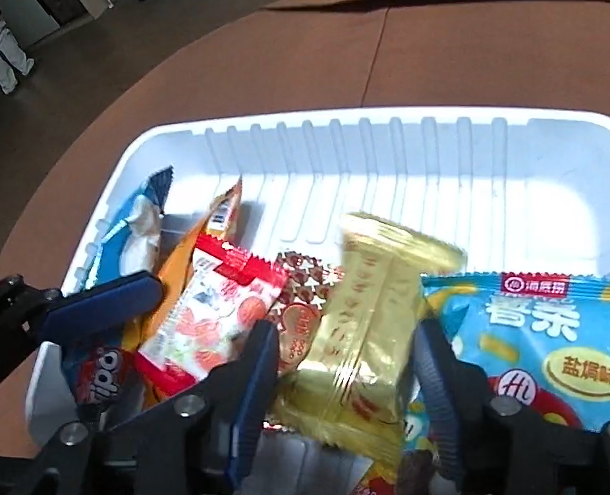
(1) Locate the brown table with one point. Format: JSON
Solution: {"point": [475, 49]}
(2) Which of point <246, 145> and the gold pack at <377, 332> is the camera farther from? Format: JSON
Solution: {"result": "point <246, 145>"}
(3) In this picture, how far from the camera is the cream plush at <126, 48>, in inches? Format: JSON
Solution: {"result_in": null}
(4) If I drew a straight line from point <9, 142> to point <599, 307>, how long would it be, in inches? Format: JSON
Solution: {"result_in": 106.1}
(5) What's the camera depth reading for the light blue pack at <541, 338>, in inches? Format: JSON
Solution: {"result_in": 4.0}
(6) How far off is point <128, 449> from whoever took this picture, in inches? Format: JSON
Solution: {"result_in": 2.8}
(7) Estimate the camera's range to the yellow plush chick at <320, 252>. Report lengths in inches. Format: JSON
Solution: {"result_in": null}
